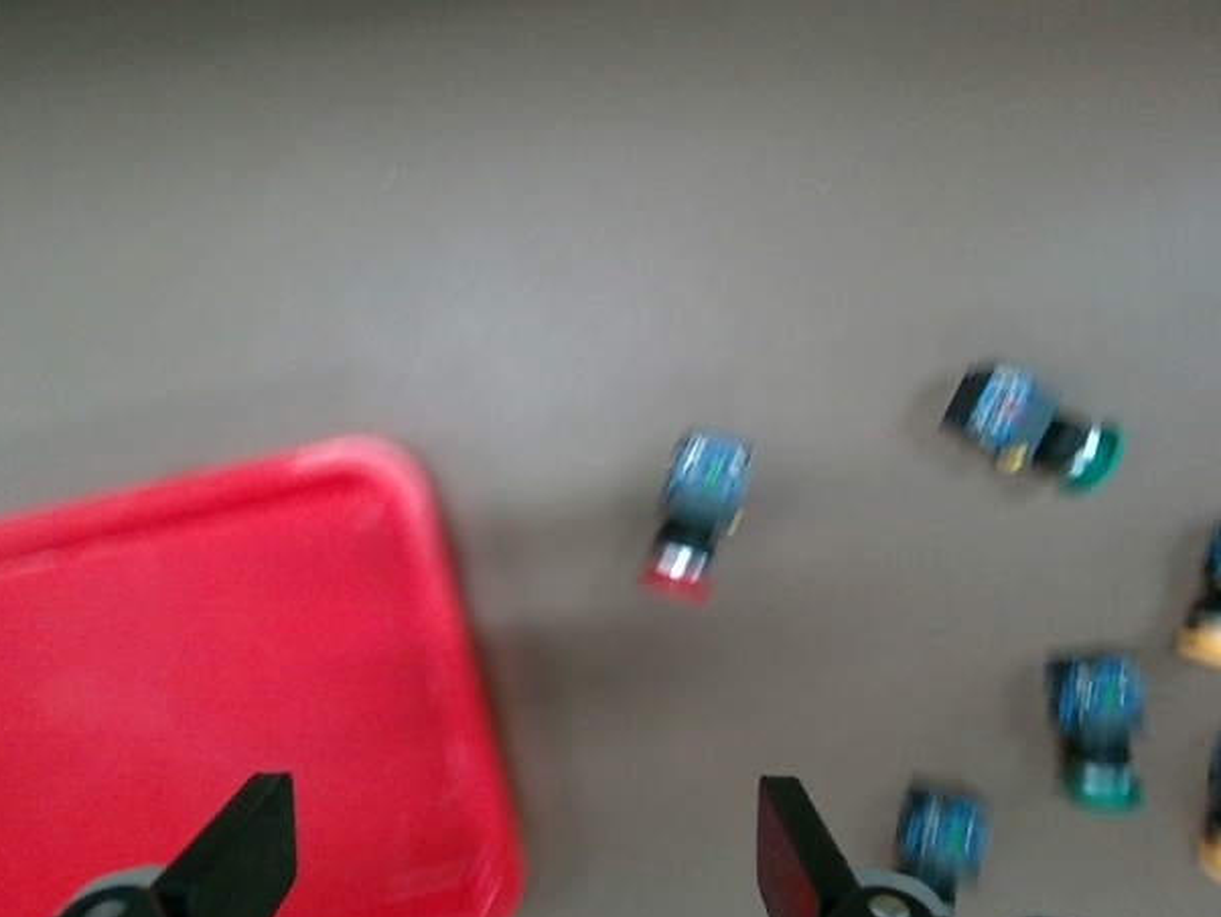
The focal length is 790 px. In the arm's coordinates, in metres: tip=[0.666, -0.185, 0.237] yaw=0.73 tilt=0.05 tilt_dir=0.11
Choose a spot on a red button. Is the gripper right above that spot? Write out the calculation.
Red button: at (694, 518)
Going straight down, the gripper lands at: (540, 558)
Gap right in the picture ≈ 0.078 m
Gap up in the picture ≈ 0.023 m
Picture right, in the arm's axes = (cos(yaw), sin(yaw)) = (cos(0.73), sin(0.73)) = (0.745, 0.667)
Picture up, in the arm's axes = (-sin(yaw), cos(yaw)) = (-0.667, 0.745)
Move = gap right · picture right + gap up · picture up = 0.078 · (0.745, 0.667) + 0.023 · (-0.667, 0.745) = (0.043, 0.069) m
New position = tip + move = (0.666, -0.185) + (0.043, 0.069) = (0.709, -0.116) m
Distance to move = √(0.043² + 0.069²) = 0.081 m
Lined up (within 0.02 m)? 0.081 ≥ 0.02, so no
